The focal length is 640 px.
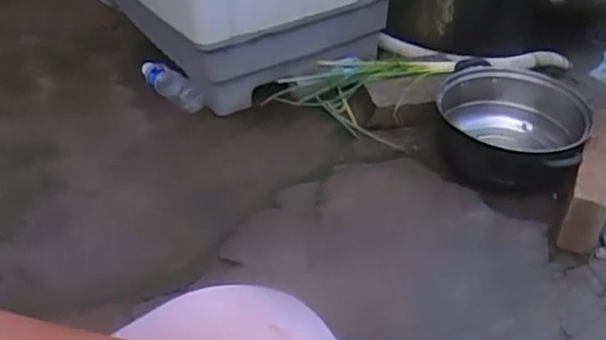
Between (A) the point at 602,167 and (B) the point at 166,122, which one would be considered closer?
(A) the point at 602,167

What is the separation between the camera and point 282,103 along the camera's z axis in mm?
1406

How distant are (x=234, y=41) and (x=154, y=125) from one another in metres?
0.26

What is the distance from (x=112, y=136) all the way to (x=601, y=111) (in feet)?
3.71

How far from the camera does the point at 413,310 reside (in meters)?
0.96

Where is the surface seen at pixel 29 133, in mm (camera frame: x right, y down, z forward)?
(-614, -82, 1452)

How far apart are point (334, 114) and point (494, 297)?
590 mm

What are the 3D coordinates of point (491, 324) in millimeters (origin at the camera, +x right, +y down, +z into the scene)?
(281, 230, 940)

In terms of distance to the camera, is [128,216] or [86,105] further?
[86,105]

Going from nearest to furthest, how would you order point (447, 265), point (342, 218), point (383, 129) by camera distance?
point (447, 265) → point (342, 218) → point (383, 129)

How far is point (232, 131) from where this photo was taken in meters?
1.36

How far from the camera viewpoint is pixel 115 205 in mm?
1211

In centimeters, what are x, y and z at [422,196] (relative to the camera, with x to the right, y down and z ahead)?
(22.9, 5.1, 120.9)

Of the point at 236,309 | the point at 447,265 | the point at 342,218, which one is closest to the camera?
the point at 236,309

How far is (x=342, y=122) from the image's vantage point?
4.646ft

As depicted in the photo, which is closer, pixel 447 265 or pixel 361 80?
pixel 447 265

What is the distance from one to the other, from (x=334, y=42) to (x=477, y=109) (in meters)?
0.36

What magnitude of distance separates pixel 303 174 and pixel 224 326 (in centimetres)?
91.6

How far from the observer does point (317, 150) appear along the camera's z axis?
1.31 m

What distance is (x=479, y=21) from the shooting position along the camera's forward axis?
1674 mm

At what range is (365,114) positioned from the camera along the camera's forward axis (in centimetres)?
139.4

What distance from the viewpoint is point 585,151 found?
3.661 feet

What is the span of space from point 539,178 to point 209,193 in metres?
0.62
